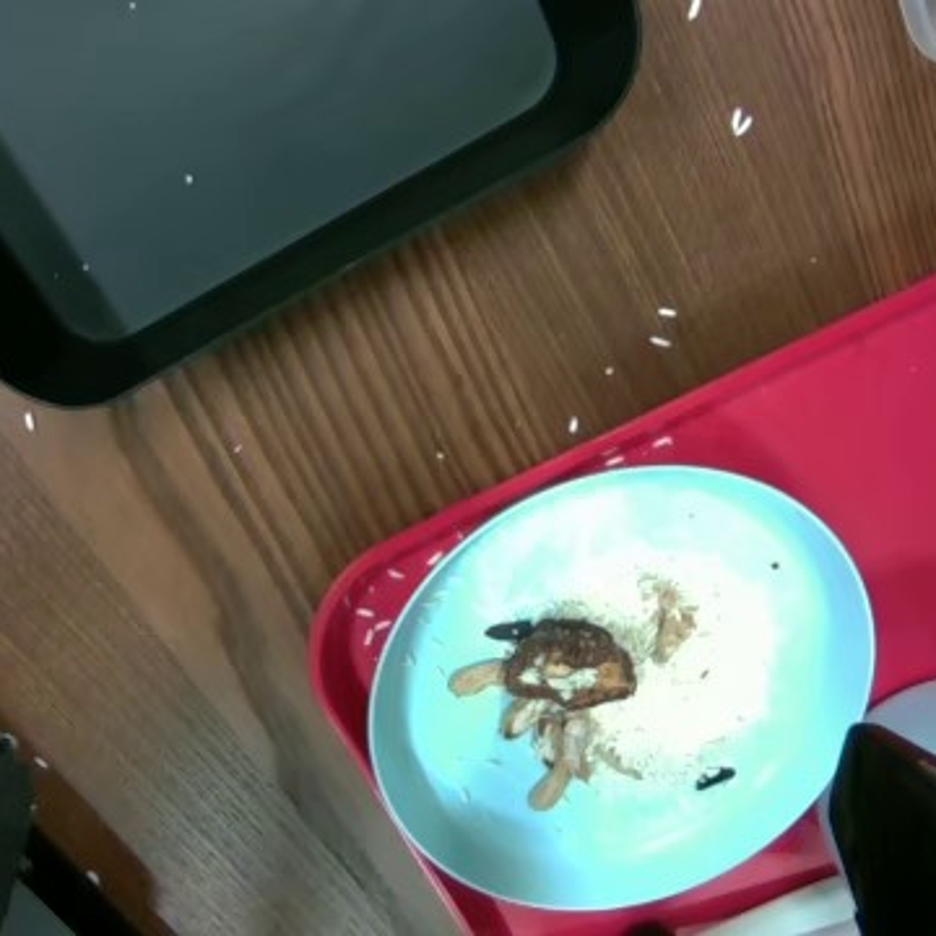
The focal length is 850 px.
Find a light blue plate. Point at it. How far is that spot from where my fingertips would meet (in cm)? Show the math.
Where the fingertips would meet: at (424, 769), depth ≈ 9.5 cm
Light blue plate: at (612, 854), depth ≈ 33.5 cm
Ahead = object depth − fingertip depth = 33.5 − 9.5 = 24.0 cm
Right of the fingertips ≈ 7.3 cm
Down from the fingertips ≈ 11.9 cm
Distance = √(ahead² + right² + down²) = √(24.0² + 7.3² + 11.9²) = 27.8 cm
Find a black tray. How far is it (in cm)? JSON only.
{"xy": [55, 334], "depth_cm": 24.8}
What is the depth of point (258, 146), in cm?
24.4
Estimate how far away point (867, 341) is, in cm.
28.7
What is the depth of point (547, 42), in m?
0.244
